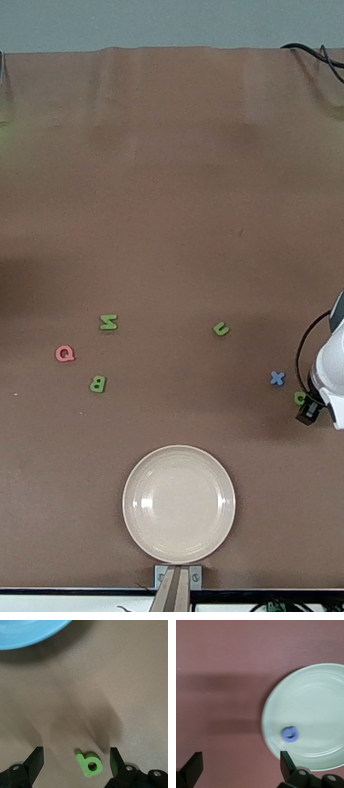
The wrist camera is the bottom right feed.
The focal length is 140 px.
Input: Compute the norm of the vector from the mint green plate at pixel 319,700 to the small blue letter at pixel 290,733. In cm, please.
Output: Approximately 8.0 cm.
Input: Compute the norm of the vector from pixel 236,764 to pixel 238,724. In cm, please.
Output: Approximately 9.3 cm.
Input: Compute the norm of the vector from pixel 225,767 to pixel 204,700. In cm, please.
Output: Approximately 15.2 cm.
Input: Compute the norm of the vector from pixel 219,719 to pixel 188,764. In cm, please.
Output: Approximately 14.9 cm.
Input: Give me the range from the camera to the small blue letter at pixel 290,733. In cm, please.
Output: Approximately 26.2 cm.
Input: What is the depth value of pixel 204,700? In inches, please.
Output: Approximately 9.9 in.
